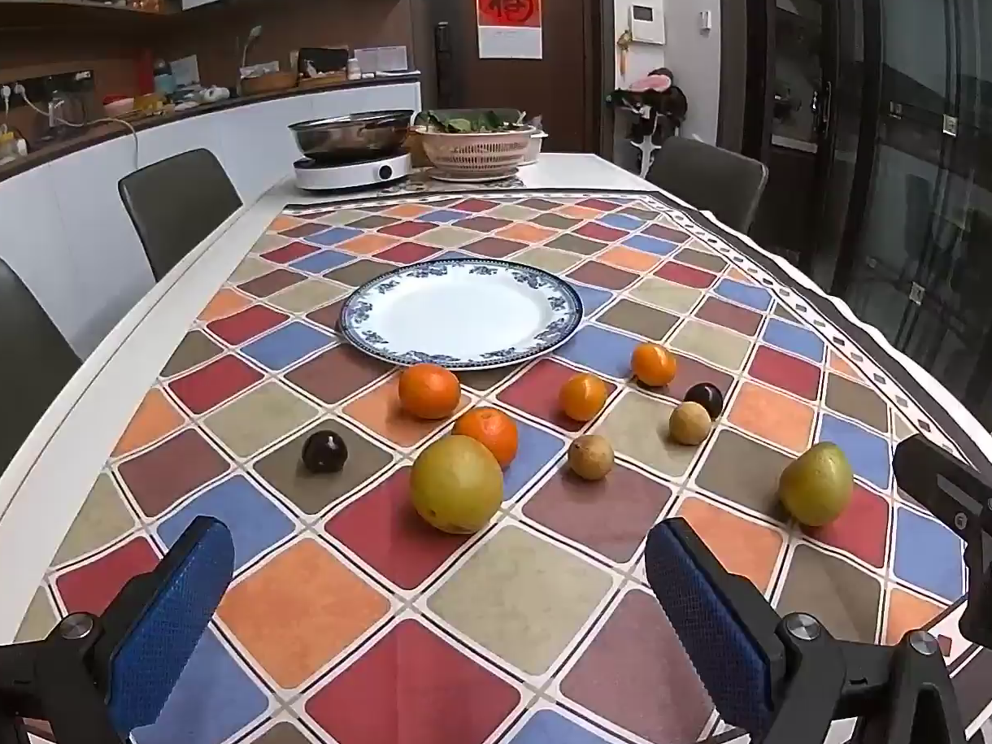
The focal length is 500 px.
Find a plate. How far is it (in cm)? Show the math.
Location: (363, 307)
Opposite edges: (341, 313), (582, 313)
Span in the image = 582 - 341 = 241 px
Physical span ≈ 21.7 cm
Depth = focal length · physical span / span in the image = 500 · 21.7 / 241 = 45.0 cm
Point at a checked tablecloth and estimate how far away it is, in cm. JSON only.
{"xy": [411, 689], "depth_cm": 18.3}
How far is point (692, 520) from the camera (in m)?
0.246
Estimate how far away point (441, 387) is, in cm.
32.1
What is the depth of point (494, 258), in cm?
58.1
